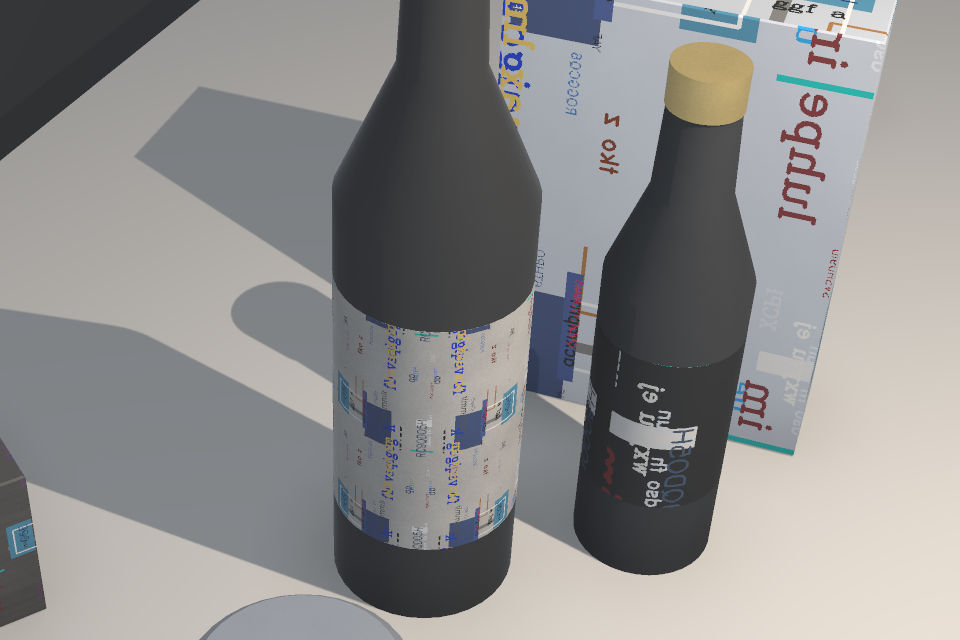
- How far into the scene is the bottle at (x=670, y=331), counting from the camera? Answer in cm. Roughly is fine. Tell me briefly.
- Around 63 centimetres.
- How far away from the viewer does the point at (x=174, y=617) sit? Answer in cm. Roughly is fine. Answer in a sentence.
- I'd say 68 centimetres.
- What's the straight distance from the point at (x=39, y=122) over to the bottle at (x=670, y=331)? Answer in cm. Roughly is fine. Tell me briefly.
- Around 78 centimetres.
